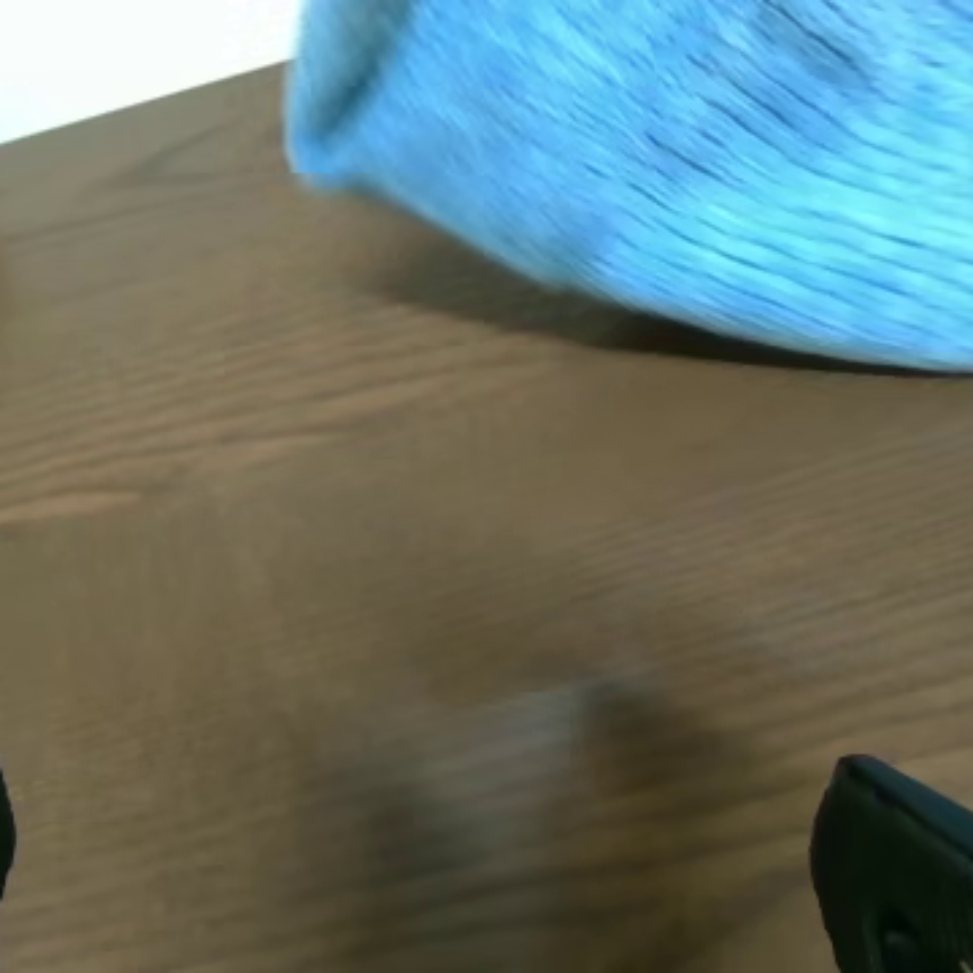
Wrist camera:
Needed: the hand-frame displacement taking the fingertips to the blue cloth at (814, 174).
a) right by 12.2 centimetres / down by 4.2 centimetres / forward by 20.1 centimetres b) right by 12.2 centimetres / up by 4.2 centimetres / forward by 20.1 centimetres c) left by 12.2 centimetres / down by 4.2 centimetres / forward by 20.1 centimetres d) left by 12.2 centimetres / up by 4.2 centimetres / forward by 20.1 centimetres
b
